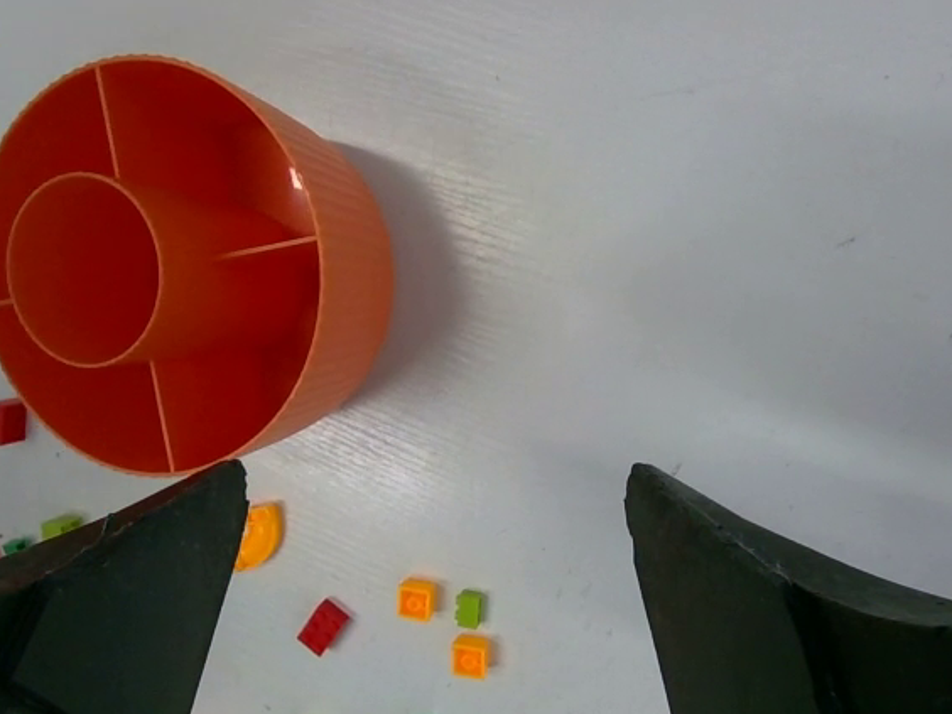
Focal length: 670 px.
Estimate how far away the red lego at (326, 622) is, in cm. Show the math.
Physical span ≈ 2.6 cm
Opposite edges: (308, 647), (339, 606)
Span in the image = √((339 - 308)² + (647 - 606)²) = 51 px
Depth = focal length · physical span / span in the image = 670 · 2.6 / 51 = 34.2 cm
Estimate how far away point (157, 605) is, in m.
0.11
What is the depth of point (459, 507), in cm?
31.5
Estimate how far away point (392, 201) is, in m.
0.30
